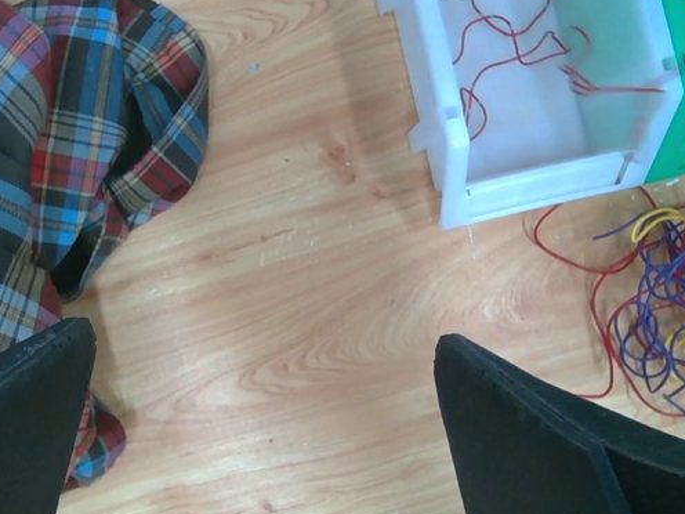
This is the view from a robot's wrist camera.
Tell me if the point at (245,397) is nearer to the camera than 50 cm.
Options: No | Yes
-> Yes
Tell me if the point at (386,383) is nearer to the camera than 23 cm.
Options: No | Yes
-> No
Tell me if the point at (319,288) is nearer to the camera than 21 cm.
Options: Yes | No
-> No
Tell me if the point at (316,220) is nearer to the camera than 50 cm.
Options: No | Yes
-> Yes
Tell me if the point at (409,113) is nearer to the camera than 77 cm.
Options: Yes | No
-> Yes
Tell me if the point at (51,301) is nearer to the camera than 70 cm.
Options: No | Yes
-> Yes
